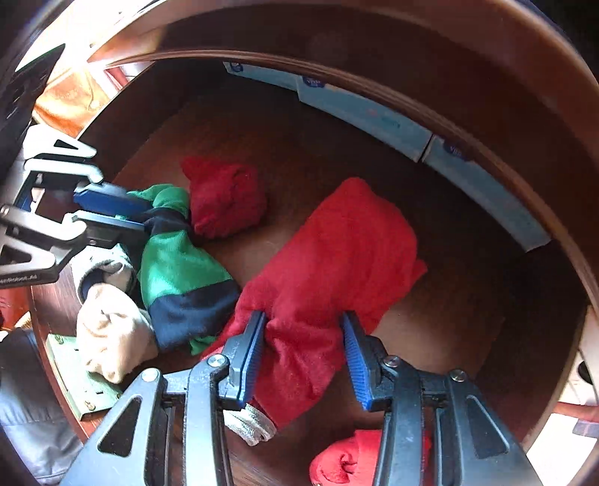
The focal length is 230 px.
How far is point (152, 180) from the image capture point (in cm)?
17.5

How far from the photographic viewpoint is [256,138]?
0.565ft

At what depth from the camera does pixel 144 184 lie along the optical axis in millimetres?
174

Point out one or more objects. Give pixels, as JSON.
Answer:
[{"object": "red garment", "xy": [337, 254]}]

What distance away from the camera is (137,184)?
0.18 meters
